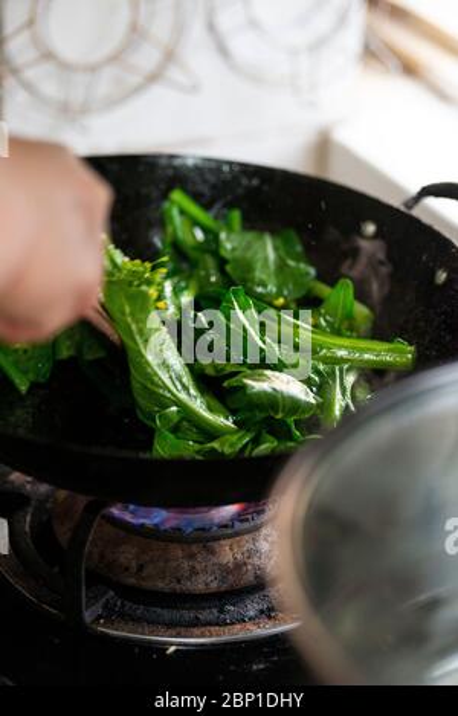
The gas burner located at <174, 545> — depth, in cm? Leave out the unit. 85.1
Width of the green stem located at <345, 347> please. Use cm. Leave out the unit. 1.7
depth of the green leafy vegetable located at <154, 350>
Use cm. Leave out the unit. 81.6
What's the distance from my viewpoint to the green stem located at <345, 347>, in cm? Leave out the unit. 87.3
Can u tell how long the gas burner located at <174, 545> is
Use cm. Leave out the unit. 13.3
